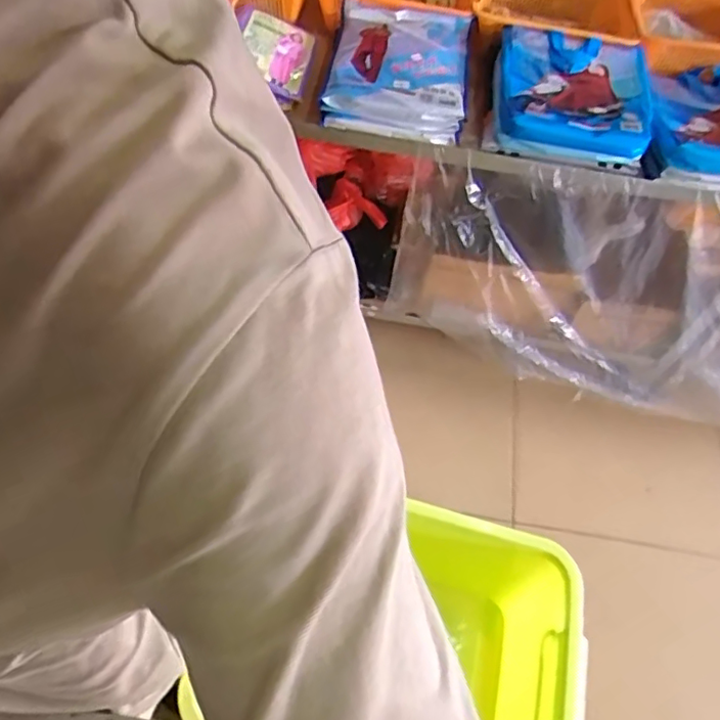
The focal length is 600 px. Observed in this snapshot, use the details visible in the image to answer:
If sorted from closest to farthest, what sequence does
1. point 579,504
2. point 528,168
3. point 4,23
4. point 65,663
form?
point 4,23 < point 65,663 < point 528,168 < point 579,504

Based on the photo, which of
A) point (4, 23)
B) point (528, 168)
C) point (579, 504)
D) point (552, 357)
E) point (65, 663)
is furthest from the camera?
point (579, 504)

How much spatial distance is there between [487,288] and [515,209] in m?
0.206

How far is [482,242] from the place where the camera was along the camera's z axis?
1331 millimetres

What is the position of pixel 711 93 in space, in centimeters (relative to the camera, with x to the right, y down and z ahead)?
(72.6, -55.1, 123.3)

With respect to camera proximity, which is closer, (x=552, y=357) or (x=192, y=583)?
(x=192, y=583)

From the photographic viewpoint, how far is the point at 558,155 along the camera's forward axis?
1.188 metres

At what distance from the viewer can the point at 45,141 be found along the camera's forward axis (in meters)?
0.150

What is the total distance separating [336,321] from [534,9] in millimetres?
1669

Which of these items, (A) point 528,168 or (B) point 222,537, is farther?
(A) point 528,168

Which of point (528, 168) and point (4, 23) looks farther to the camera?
point (528, 168)

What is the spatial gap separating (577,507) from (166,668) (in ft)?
5.322

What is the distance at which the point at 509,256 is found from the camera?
135.5cm

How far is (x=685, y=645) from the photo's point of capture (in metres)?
1.580

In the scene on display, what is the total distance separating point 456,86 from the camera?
117.8cm

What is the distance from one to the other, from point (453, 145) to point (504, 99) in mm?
126

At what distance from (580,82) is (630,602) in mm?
1332

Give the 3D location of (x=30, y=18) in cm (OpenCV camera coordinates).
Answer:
(-8.4, -8.7, 15.2)

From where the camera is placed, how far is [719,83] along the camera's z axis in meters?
1.253

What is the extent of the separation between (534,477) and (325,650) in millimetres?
2012

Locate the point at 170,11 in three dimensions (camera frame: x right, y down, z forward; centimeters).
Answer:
(-5.3, -9.7, 16.7)

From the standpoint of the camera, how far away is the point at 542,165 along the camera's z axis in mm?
1205

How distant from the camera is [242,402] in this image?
158mm
